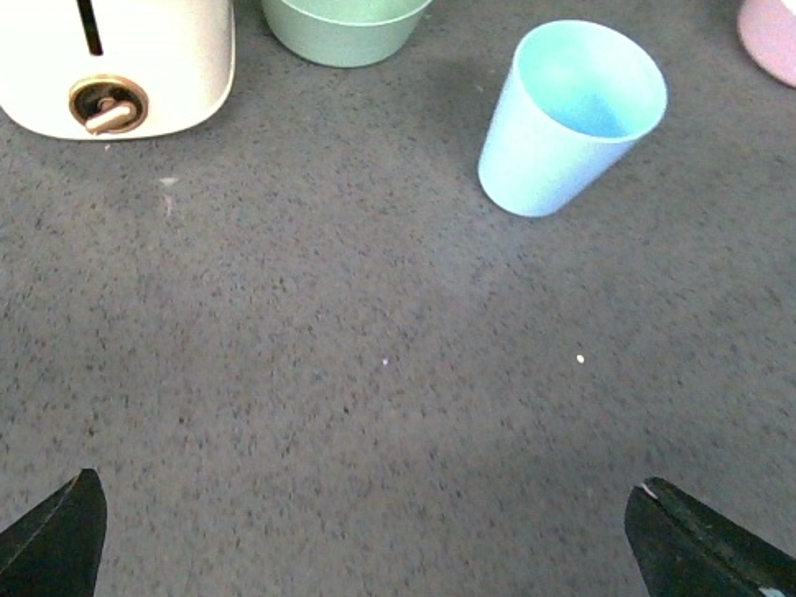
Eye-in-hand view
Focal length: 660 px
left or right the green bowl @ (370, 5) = Right.
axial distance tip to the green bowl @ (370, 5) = 0.41 metres.
